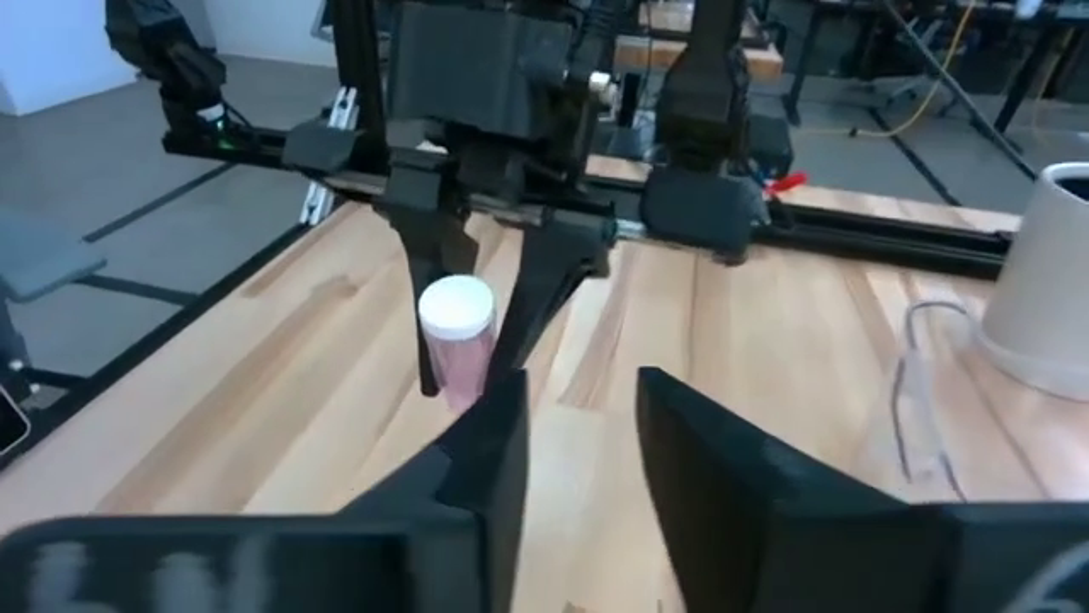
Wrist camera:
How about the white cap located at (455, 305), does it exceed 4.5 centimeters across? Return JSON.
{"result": false}
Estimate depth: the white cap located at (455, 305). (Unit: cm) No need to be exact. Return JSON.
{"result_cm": 20}
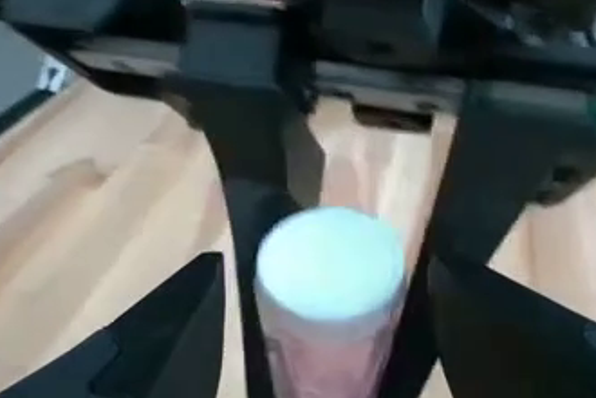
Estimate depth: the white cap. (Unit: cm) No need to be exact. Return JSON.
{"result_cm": 11}
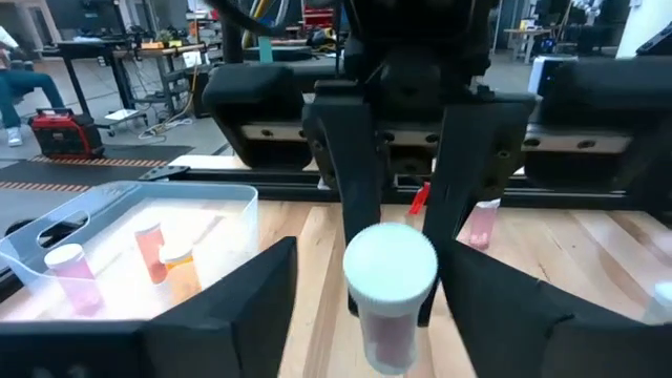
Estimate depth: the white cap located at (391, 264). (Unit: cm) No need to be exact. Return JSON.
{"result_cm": 9}
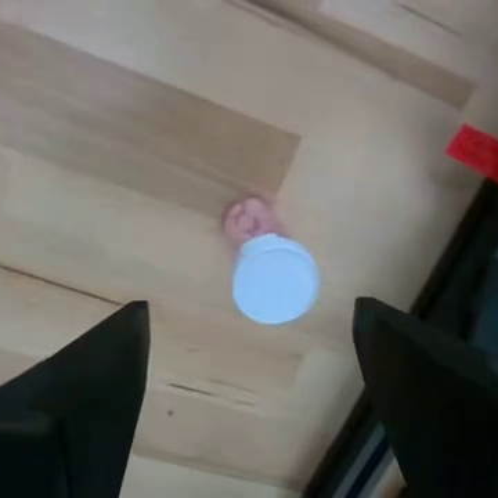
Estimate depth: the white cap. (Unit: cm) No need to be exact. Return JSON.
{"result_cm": 14}
